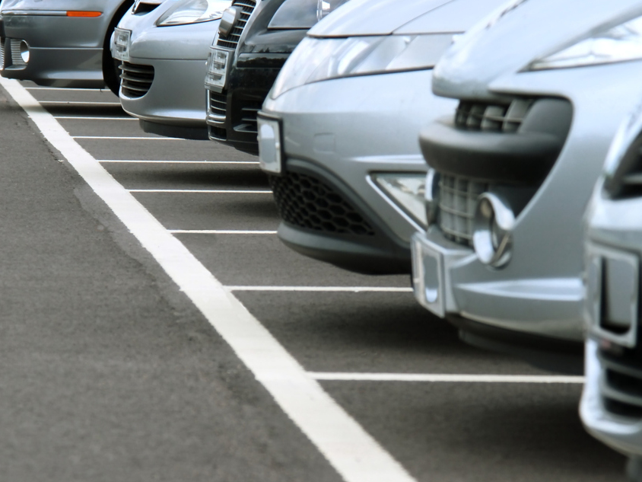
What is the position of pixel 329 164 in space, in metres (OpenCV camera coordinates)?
(0.03, -0.23, 8.35)

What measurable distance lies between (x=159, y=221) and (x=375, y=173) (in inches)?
205

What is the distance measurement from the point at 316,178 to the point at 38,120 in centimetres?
1312

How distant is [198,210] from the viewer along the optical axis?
46.2ft

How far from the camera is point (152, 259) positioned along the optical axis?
11.5 metres

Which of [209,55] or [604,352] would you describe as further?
[209,55]

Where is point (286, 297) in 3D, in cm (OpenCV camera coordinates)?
(-13, 21, 1028)

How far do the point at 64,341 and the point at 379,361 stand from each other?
3.31 feet

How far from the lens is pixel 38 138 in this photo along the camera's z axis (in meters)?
19.4

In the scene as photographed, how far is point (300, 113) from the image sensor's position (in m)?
8.52

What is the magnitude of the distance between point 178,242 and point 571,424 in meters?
5.16

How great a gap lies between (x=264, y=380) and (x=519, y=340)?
161cm

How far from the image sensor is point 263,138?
894cm

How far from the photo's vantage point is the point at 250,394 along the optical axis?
7671 millimetres

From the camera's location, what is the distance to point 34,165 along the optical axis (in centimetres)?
1672

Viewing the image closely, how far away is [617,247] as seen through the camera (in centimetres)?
470

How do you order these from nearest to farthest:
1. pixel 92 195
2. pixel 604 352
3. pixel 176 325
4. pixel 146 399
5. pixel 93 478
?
1. pixel 604 352
2. pixel 93 478
3. pixel 146 399
4. pixel 176 325
5. pixel 92 195

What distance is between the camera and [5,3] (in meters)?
22.0

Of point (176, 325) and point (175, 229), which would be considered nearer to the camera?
point (176, 325)

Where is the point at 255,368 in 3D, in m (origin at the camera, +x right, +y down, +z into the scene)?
(-0.20, 0.38, 8.23)

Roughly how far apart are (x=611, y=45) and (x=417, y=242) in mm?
892

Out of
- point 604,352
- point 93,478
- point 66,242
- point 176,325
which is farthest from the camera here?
point 66,242

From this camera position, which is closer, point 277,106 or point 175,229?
point 277,106
